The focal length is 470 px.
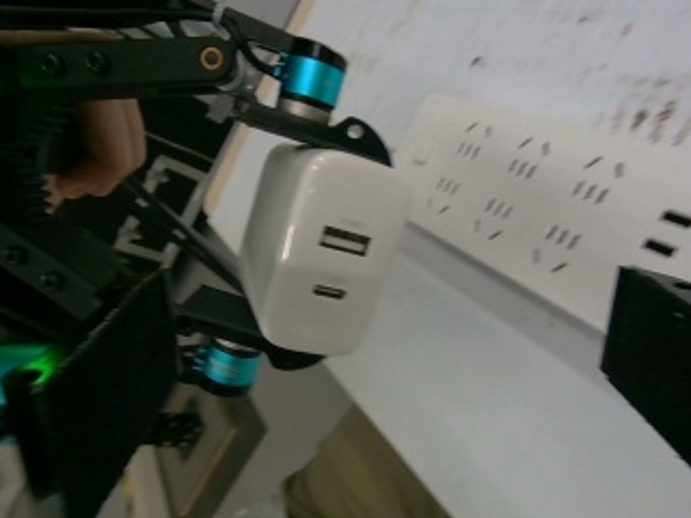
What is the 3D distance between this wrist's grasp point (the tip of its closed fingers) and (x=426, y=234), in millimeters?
230

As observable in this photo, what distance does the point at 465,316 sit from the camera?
0.964 ft

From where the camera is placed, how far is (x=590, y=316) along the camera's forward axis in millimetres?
214

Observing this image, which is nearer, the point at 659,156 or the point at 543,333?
the point at 659,156

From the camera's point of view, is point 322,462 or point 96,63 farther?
point 322,462

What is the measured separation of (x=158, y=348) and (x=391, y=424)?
0.767ft

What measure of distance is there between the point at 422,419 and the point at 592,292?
13.3 cm

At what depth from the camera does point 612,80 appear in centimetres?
26.9

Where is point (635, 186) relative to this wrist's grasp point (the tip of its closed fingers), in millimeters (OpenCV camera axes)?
(126, -40, 104)

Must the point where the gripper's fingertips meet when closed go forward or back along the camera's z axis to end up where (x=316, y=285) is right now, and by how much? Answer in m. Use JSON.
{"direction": "back", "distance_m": 0.024}

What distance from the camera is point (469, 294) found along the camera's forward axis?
0.297m

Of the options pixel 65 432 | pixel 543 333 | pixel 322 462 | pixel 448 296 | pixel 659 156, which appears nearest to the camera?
pixel 65 432

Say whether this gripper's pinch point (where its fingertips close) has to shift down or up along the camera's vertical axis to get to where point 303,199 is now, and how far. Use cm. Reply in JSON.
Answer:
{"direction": "up", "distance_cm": 1.7}

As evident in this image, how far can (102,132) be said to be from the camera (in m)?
0.147

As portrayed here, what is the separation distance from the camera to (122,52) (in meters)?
0.085

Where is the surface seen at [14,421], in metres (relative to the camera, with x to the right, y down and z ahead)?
(-0.050, 0.024, 0.069)

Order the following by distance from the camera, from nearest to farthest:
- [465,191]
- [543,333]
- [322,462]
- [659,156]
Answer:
[659,156] < [543,333] < [465,191] < [322,462]

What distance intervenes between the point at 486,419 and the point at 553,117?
0.610 feet

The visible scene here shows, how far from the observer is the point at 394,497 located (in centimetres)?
43.1

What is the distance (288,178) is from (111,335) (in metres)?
0.045

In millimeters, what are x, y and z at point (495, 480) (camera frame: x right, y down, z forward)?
(81, 119, 252)

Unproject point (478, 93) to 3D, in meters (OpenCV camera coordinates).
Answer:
(0.096, -0.119, 0.338)

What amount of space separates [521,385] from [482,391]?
2.4 centimetres

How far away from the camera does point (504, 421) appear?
0.258 metres

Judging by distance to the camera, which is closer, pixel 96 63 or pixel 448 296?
pixel 96 63

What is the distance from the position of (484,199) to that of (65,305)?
0.225 metres

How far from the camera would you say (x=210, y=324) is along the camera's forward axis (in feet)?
0.316
